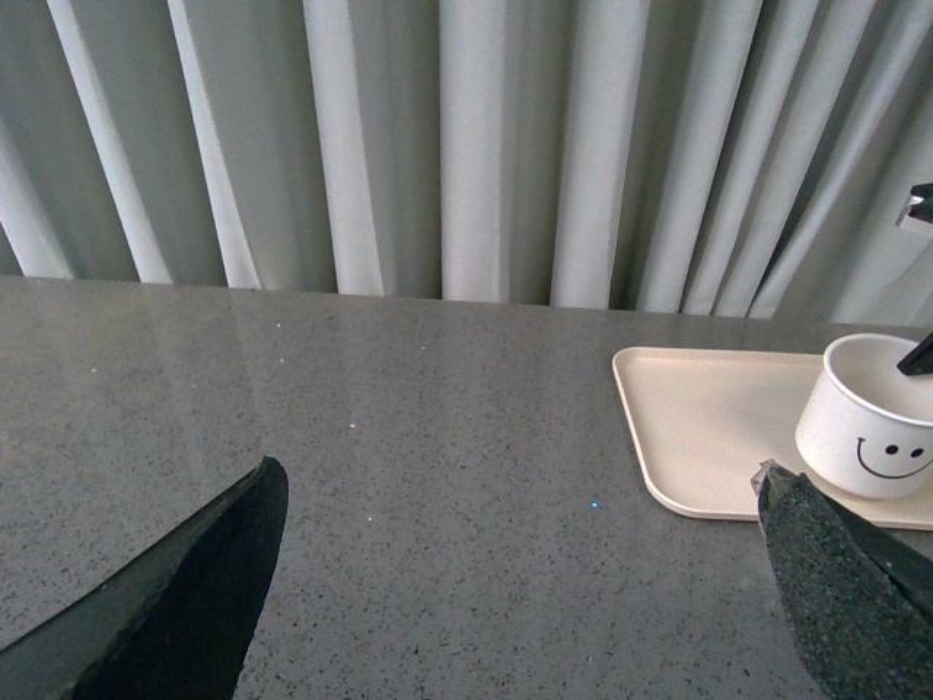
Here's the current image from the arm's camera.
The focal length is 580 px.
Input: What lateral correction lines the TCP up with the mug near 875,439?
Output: right 26.1 cm
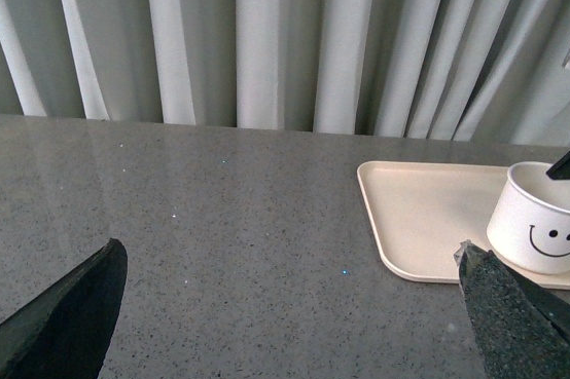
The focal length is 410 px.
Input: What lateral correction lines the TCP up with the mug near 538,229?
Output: right 26.0 cm
